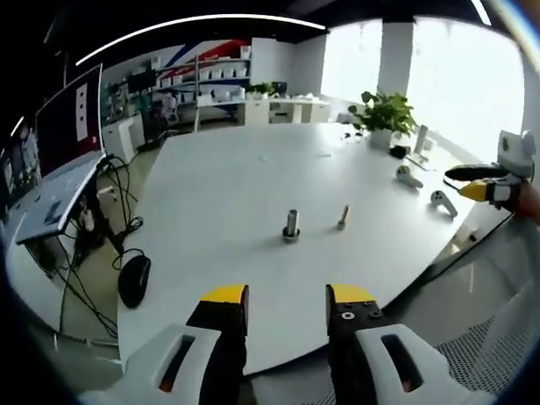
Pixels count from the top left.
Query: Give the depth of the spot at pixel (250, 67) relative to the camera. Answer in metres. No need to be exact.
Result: Approx. 4.11 m.
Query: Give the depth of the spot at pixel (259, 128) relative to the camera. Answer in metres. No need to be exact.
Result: Approx. 1.08 m.
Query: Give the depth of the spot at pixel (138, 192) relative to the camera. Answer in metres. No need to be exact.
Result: Approx. 1.90 m.
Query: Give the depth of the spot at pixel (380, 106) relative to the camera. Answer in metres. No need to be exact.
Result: Approx. 0.77 m.
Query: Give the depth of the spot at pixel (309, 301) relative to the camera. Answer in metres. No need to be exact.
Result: Approx. 0.26 m.
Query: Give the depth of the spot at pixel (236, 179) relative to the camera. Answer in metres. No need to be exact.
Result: Approx. 0.56 m.
